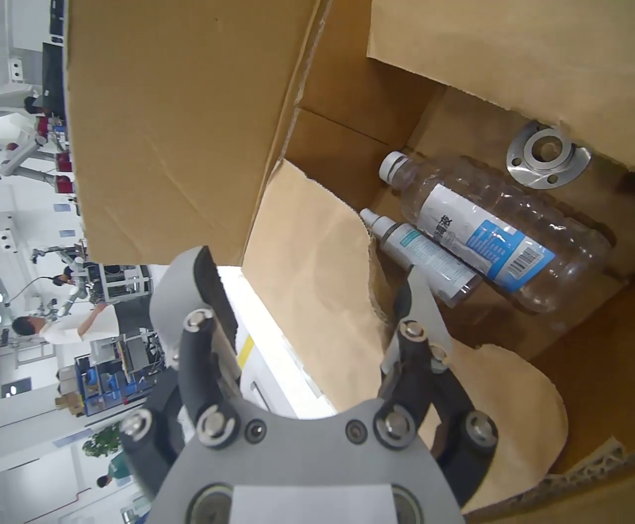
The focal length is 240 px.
### Is the metal flange near column 548, row 154 farther from the camera than the spot at column 427, row 133, or is it the other way around?
A) the spot at column 427, row 133
B) the metal flange near column 548, row 154
A

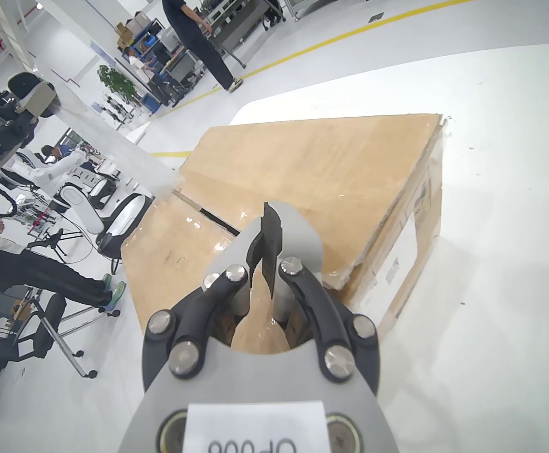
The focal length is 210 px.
### Is the spot at column 420, row 234 farther from the camera than the spot at column 176, row 52, or is it the other way around?
A) the spot at column 420, row 234
B) the spot at column 176, row 52
B

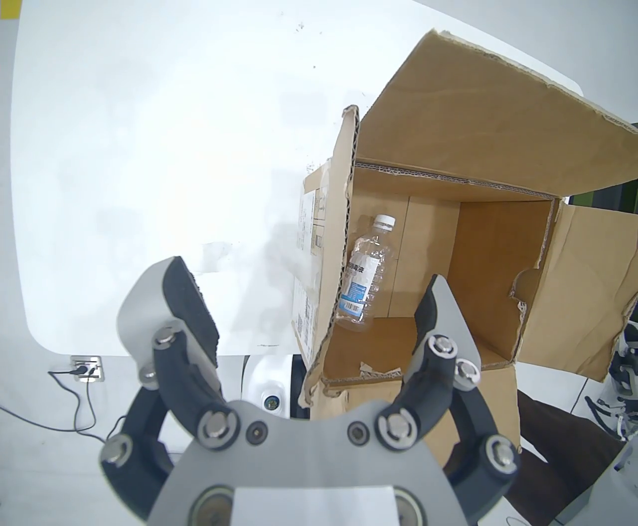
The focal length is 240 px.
### Is the cardboard box near column 498, row 239 farther from the camera than the spot at column 183, row 54, or is it the other way around?
A) the spot at column 183, row 54
B) the cardboard box near column 498, row 239
B

